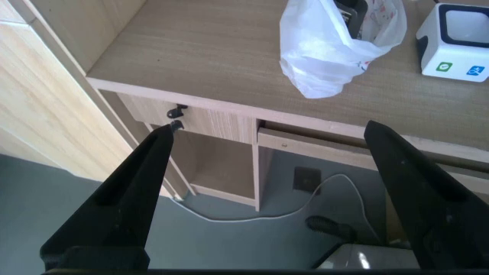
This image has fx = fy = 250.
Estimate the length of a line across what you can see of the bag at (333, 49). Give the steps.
Real size: about 15.4 cm
Endpoints: (280, 49), (390, 49)
Apparent size = 390 - 280 = 110 px
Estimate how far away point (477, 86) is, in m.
0.410
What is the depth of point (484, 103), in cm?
39.1
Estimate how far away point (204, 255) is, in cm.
94.5
